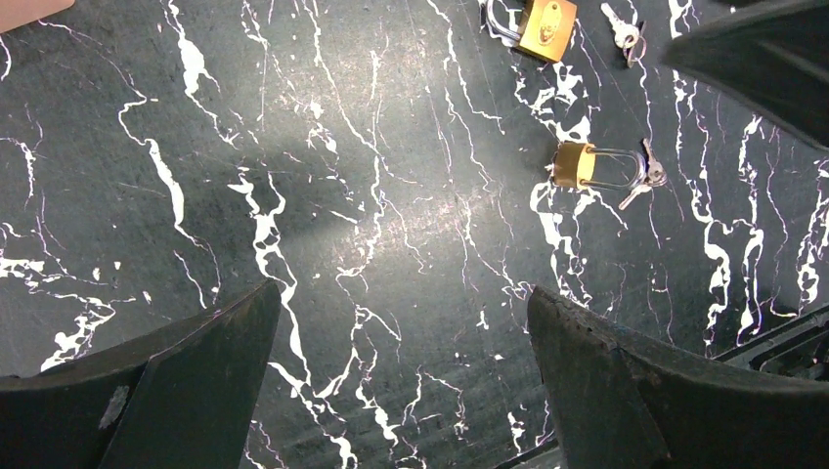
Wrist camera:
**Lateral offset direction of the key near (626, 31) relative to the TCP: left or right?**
right

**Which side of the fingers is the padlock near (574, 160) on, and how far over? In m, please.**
right 0.113 meters

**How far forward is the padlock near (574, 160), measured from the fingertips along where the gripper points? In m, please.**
roughly 0.135 meters

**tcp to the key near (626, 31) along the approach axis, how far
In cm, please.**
roughly 21.1 centimeters

